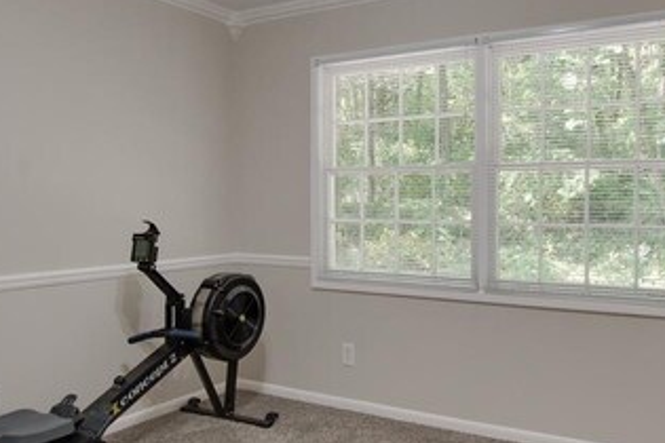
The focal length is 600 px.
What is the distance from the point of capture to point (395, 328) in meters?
3.45

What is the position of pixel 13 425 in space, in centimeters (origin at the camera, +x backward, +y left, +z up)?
(-266, 125, -82)

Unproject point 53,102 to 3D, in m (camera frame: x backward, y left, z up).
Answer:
(-3.23, 1.36, 0.60)

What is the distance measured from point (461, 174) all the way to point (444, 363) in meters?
1.06

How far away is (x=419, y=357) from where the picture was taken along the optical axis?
336 centimetres

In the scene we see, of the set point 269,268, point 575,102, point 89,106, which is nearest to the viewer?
point 575,102

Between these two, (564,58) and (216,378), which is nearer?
(564,58)

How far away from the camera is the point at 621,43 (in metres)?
2.70

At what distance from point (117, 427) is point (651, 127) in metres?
3.20

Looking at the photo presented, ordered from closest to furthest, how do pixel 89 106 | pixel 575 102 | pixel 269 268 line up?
pixel 575 102 < pixel 89 106 < pixel 269 268

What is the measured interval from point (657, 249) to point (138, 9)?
3103mm

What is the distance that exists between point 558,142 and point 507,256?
660 millimetres

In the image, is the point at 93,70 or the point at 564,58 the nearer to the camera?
the point at 564,58

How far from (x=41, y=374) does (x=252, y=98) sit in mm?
1993

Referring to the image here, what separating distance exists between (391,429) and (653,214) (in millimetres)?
1787

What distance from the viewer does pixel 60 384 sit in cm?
327

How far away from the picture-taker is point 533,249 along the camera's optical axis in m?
3.01

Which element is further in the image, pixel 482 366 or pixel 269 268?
pixel 269 268

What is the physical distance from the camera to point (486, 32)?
3.07m

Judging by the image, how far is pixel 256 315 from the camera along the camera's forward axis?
3475mm

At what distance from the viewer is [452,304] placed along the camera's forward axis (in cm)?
324

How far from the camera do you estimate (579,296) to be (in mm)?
2847

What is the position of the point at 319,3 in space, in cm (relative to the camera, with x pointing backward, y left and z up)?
(-368, 5, 135)
